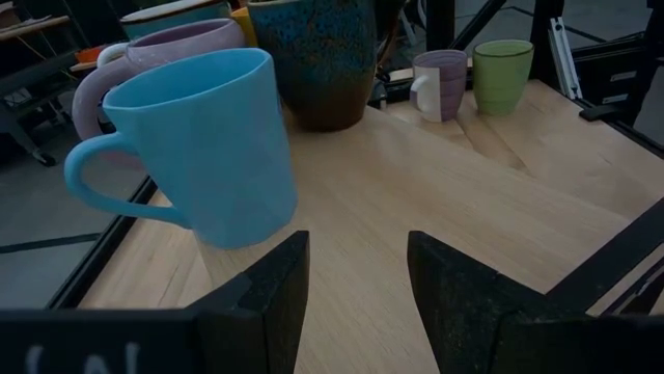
To wedge a folded napkin into the gap between the blue mug at (194, 110) and the lavender mug at (439, 65), which side of the lavender mug at (439, 65) should it go against, from the camera's view: right or left? left
Starting at the middle of the photo, does the path to the blue mug at (194, 110) head away from or towards the right border? away from
Making a collage where they overlap and the real depth order is kept, which of the blue mug at (194, 110) or the lavender mug at (439, 65) goes in front? the blue mug
